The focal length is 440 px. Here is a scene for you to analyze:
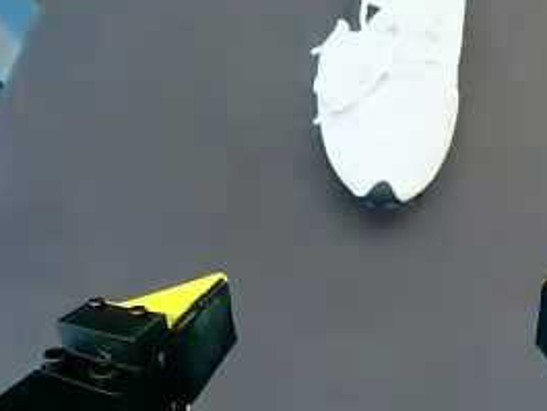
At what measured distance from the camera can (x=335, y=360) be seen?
1.040ft

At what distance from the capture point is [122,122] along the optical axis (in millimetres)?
375

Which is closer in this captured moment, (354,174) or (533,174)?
(354,174)

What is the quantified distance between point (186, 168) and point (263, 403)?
7.78 inches

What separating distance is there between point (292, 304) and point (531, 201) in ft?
0.674

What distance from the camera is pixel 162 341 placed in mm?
88

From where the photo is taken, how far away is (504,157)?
0.310 meters

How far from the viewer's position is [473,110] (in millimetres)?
319

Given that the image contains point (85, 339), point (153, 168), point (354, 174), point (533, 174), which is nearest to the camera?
point (85, 339)

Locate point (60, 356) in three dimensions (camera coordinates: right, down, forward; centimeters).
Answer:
(-4.7, 3.3, 8.1)

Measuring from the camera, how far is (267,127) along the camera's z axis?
13.75 inches

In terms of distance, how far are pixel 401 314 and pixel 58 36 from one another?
429 mm

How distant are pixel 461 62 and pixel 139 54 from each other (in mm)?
295

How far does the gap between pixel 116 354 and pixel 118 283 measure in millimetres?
298

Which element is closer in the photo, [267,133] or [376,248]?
[376,248]

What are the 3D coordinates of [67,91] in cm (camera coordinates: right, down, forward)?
(-21.3, -10.0, 39.3)

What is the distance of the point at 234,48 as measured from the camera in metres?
0.365

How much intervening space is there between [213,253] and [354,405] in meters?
0.160

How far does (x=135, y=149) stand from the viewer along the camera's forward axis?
0.369m

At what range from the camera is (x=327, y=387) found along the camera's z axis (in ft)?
1.034

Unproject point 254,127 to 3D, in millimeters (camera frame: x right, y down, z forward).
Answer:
(-16, -63, 351)

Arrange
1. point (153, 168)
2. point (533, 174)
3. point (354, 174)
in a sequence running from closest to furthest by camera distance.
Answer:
point (354, 174), point (533, 174), point (153, 168)

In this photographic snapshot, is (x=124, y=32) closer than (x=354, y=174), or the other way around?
(x=354, y=174)
